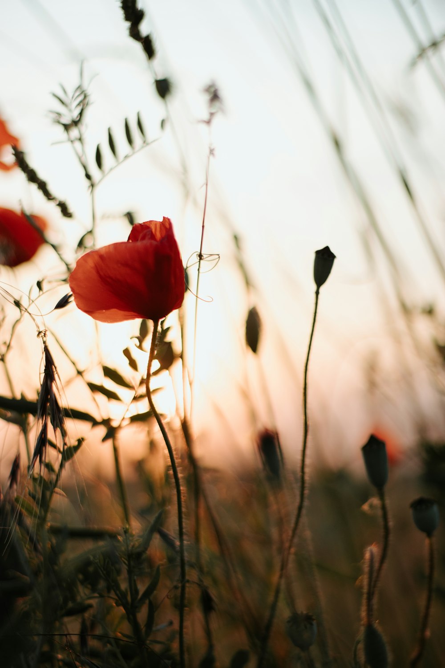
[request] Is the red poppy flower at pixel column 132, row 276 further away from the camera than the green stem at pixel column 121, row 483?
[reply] Nope.
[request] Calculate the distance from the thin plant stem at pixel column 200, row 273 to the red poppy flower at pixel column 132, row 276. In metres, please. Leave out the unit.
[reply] 0.040
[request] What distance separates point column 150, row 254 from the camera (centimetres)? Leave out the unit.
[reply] 30.8
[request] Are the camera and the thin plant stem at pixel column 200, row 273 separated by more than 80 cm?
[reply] Nope.
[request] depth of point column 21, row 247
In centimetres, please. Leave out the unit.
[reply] 41.2
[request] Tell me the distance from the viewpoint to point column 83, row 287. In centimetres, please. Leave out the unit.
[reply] 31.5
